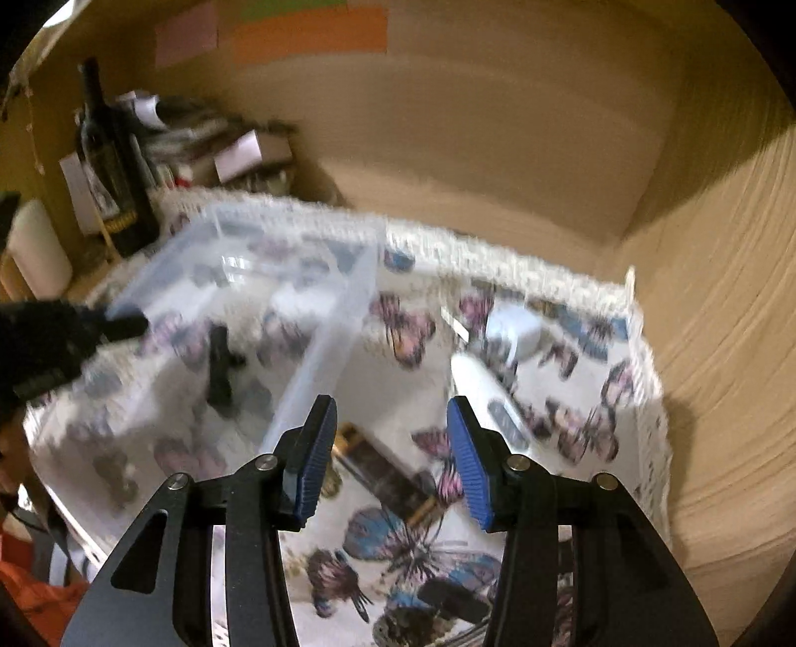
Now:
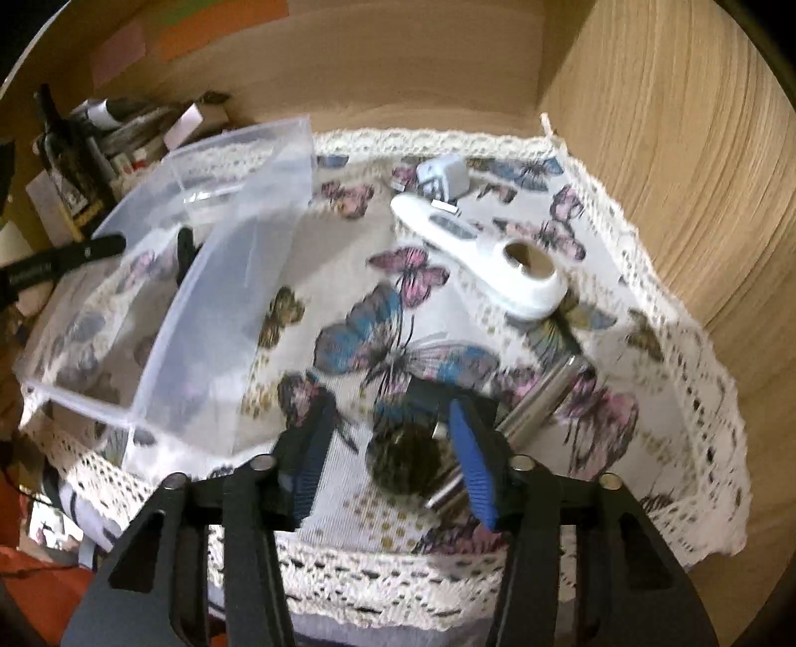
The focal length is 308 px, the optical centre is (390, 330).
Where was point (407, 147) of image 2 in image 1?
[480, 266]
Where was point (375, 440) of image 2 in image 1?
[384, 616]
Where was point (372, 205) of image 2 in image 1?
[431, 350]
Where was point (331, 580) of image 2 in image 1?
out of view
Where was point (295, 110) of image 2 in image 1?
[367, 168]
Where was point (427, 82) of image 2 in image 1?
[519, 183]
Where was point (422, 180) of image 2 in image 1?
[490, 334]
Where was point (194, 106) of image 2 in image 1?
[255, 134]
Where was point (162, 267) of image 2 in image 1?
[189, 346]
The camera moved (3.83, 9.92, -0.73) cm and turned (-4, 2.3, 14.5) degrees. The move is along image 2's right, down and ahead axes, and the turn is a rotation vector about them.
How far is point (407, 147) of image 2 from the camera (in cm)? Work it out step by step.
In image 1: (480, 266)
Lens distortion: too large to triangulate
Estimated depth ≈ 29.8 cm
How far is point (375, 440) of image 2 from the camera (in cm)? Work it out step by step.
In image 1: (384, 616)
Lens distortion: too large to triangulate
Estimated depth ≈ 13.2 cm
